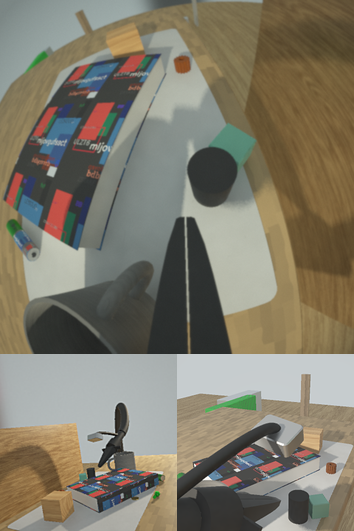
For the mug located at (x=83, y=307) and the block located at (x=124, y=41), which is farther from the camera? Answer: The block.
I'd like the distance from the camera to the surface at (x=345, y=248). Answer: 11.8 in.
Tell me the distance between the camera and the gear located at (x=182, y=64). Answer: 7.9 in.
